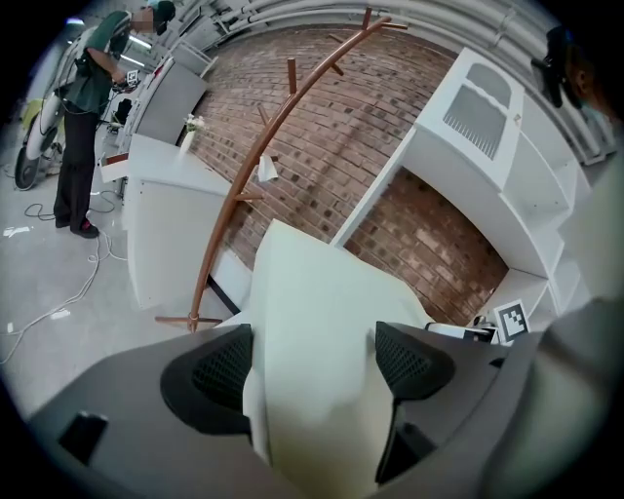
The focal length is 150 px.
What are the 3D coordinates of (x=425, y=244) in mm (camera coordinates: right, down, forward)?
(495, -31, 565)

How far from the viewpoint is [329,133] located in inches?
25.35

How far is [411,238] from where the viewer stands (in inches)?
22.97

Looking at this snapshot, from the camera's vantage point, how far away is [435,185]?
453mm

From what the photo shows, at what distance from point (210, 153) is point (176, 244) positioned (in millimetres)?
905

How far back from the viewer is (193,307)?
507 millimetres

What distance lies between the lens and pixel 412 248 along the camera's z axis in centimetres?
58.6

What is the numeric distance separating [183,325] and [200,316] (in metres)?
0.14

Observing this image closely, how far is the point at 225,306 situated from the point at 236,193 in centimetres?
92.8

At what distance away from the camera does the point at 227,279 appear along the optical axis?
957mm

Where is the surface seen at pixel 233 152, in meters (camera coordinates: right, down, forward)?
(-0.572, -0.703, 0.860)

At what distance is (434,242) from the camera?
55.0 cm

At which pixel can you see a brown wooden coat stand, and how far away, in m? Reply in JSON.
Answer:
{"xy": [241, 179], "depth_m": 0.350}

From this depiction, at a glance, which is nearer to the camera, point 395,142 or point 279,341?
point 279,341

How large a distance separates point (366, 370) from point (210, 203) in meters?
0.78

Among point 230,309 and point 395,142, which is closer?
point 395,142

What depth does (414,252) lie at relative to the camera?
0.59 metres

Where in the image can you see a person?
[88, 107]

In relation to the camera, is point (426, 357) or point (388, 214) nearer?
point (426, 357)
